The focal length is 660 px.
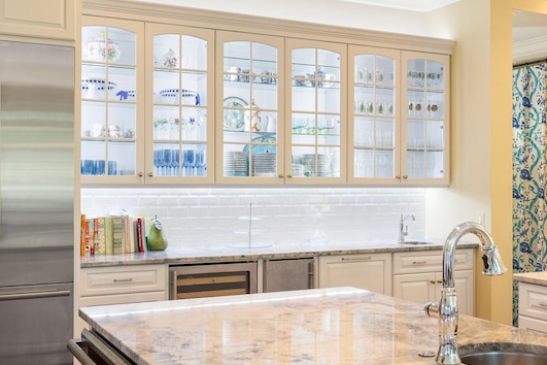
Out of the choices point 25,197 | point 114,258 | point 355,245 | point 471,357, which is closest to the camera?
point 471,357

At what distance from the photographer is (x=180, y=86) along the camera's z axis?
14.6ft

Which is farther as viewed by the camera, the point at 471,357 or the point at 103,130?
the point at 103,130

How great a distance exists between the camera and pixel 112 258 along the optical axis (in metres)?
4.00

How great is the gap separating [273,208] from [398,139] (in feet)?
3.72

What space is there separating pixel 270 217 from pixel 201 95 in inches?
44.8

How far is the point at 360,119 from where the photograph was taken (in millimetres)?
5109

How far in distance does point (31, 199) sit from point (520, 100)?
16.1ft

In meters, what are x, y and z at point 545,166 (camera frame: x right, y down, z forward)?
(2.60, -0.15, 6.25)

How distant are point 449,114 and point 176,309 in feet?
12.2

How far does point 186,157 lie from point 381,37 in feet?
6.08

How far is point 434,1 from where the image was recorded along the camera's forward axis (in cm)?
554

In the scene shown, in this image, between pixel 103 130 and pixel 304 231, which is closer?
pixel 103 130

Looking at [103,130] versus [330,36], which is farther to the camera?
[330,36]

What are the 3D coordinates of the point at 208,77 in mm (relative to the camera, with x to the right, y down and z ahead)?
(-443, -714, 4515)

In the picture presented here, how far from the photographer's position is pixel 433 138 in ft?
17.6

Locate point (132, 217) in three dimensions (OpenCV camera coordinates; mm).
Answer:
(-963, 236, 4511)

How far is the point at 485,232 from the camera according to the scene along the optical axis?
1582 millimetres

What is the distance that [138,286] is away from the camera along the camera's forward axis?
3.95 metres

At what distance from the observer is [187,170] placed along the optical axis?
4438 millimetres

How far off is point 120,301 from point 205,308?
175 cm

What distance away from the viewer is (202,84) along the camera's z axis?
14.9ft

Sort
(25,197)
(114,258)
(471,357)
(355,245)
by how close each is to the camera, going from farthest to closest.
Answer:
(355,245) > (114,258) > (25,197) > (471,357)
